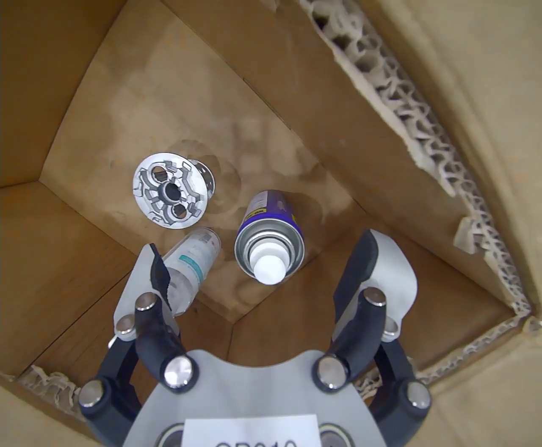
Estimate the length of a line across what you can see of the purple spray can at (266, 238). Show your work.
Physical size ≈ 4.1 cm
Endpoints: (234, 254), (297, 224)
Apparent size = √((297 − 234)² + (254 − 224)²) = 70 px
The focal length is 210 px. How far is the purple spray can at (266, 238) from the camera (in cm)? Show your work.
Distance = focal length × physical size / apparent size = 210 × 4.1 / 70 = 12.3 cm
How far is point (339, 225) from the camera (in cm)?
21.7
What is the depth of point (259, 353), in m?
0.20
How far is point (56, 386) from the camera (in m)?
0.12
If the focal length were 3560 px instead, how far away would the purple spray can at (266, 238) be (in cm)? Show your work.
Distance = focal length × physical size / apparent size = 3560 × 4.1 / 70 = 208.5 cm
